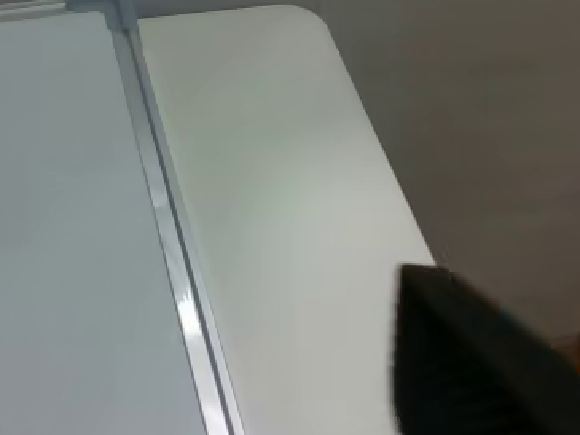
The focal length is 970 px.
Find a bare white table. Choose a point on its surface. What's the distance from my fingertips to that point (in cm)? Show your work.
Where the fingertips would meet: at (166, 362), depth ~ 12.0 cm
Bare white table: at (271, 152), depth ~ 60.6 cm
Ahead = object depth - fingertip depth = 60.6 - 12.0 = 48.6 cm
Right of the fingertips ~ 7.5 cm
Down from the fingertips ~ -1.0 cm
Straight-line distance = sqrt(ahead**2 + right**2 + down**2) = sqrt(48.6**2 + 7.5**2 + (-1.0)**2) = 49.2 cm
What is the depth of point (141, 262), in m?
0.538
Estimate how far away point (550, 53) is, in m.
0.820
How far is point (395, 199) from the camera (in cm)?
58.2
